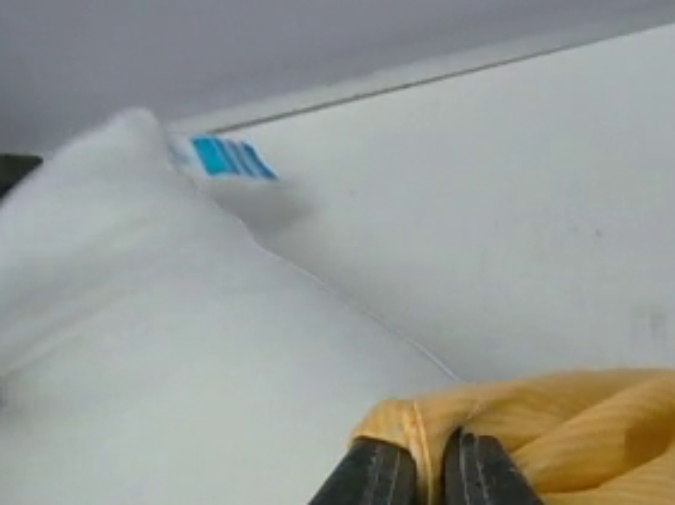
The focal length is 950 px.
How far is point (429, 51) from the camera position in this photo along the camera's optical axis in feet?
2.566

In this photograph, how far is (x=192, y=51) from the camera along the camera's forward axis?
30.92 inches

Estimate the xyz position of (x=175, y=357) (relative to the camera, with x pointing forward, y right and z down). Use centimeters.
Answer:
(50.3, -8.4, 5.6)

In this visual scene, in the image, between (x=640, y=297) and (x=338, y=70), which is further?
(x=338, y=70)

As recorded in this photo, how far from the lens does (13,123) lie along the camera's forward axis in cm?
86.1

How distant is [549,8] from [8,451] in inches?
20.10

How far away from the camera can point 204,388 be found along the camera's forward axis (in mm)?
489

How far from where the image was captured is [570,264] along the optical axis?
0.649 m

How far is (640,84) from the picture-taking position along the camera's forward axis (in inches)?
27.65

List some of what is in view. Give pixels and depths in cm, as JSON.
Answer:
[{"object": "small blue tag", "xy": [226, 159], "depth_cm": 70.3}]

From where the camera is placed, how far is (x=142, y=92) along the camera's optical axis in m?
0.826

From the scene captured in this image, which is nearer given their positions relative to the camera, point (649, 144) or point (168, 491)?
point (168, 491)

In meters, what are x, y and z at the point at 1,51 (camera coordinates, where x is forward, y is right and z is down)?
(0.782, -0.263, -0.157)

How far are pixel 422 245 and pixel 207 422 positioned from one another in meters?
0.269

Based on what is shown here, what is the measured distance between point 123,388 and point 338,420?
0.392 feet

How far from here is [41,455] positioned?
1.624 feet

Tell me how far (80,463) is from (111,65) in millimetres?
407

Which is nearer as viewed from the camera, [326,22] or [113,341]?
[113,341]
